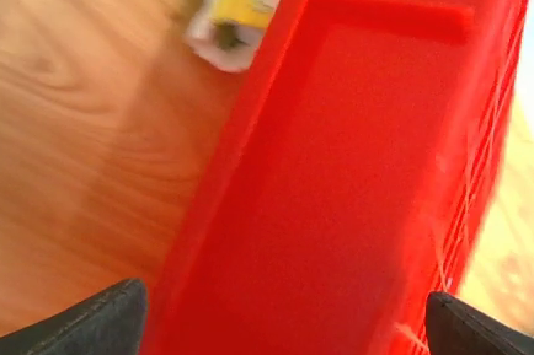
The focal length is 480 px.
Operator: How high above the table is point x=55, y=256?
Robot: 0 inches.
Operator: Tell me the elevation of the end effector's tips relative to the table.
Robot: 6 inches.
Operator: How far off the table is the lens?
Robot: 10 inches.
